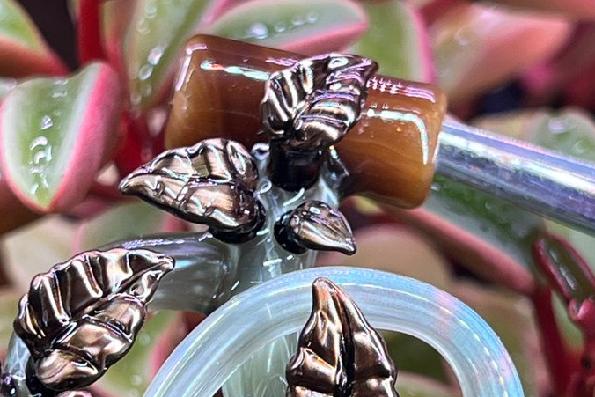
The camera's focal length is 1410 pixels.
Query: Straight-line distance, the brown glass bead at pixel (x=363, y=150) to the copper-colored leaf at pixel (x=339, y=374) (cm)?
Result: 3.1 cm
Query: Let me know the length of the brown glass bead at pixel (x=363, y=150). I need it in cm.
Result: 3.0 cm
